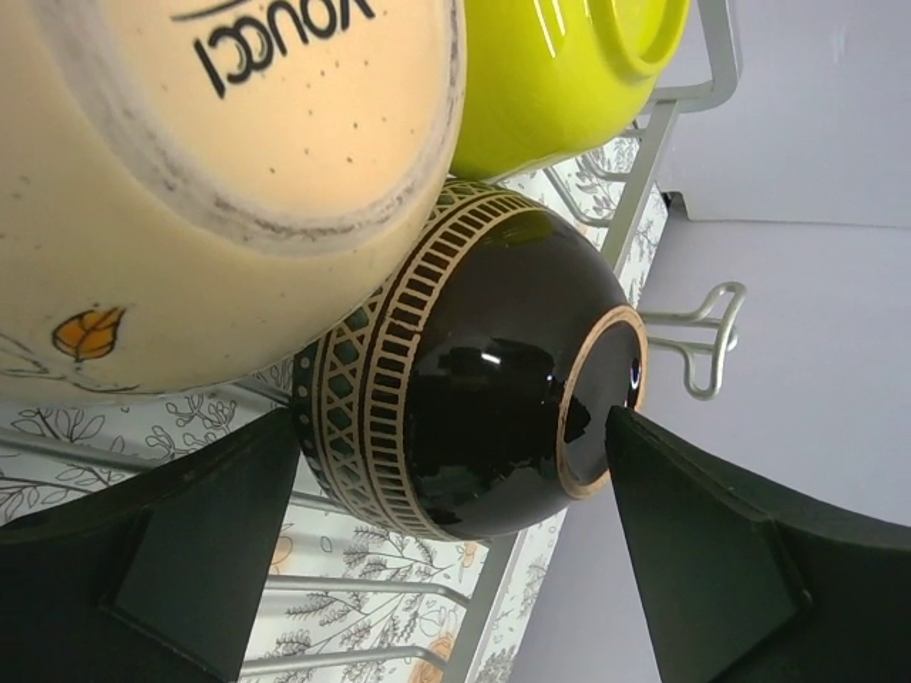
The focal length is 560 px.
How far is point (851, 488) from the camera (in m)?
0.376
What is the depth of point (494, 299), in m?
0.129
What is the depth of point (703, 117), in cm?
37.7
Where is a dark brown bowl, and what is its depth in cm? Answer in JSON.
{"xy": [450, 406], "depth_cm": 12.6}
